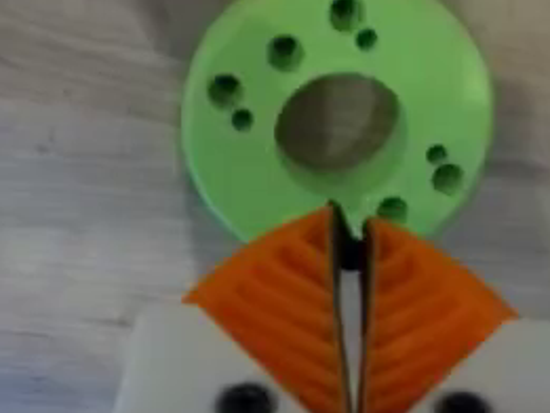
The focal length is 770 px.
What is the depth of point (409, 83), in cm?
21.4
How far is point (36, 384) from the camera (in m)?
0.271
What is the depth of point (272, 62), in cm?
20.8
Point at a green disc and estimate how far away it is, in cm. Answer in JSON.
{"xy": [336, 17], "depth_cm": 20.6}
